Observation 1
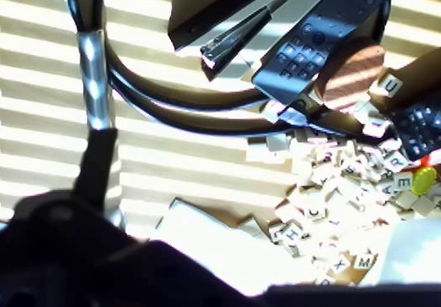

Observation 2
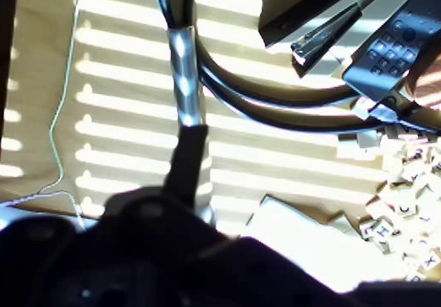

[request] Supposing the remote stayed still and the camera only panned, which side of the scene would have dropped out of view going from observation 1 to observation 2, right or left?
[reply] Right
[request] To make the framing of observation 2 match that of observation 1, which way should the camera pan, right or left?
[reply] Right
